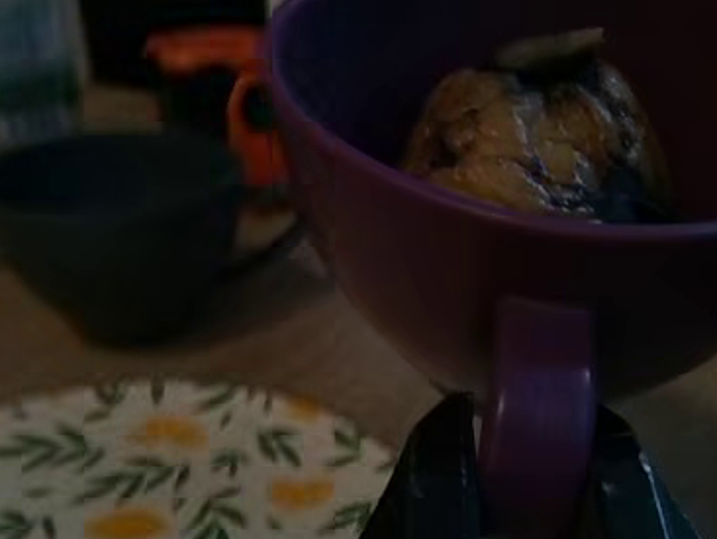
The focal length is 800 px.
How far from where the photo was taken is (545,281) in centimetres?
9.2

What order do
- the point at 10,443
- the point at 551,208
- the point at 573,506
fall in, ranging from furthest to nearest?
the point at 10,443 → the point at 551,208 → the point at 573,506

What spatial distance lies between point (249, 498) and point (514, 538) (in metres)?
0.17

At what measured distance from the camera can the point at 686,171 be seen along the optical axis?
16.0 centimetres

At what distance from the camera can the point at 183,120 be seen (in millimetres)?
422

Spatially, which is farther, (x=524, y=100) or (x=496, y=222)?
(x=524, y=100)

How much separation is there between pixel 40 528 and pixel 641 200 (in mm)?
189

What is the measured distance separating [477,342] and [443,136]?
52 mm

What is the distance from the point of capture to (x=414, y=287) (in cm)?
10.5

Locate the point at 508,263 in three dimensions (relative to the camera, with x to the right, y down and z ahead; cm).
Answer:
(1.7, -0.1, 9.2)

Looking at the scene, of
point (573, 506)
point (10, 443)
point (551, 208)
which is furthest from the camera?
point (10, 443)

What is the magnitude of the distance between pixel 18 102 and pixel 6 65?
0.050ft

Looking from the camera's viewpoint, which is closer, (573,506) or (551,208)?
(573,506)

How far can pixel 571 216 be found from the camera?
0.427 feet

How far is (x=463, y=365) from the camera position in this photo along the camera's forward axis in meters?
0.12

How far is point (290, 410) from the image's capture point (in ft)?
0.89

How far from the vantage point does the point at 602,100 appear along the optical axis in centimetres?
14.7

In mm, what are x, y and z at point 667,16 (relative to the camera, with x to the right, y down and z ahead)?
(61, -50, 157)

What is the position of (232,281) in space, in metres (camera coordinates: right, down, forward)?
(-0.055, 0.006, 0.371)

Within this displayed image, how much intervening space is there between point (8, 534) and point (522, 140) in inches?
7.23

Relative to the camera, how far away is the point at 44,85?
375 millimetres

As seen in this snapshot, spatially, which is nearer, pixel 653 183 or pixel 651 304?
pixel 651 304

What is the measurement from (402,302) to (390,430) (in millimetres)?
170
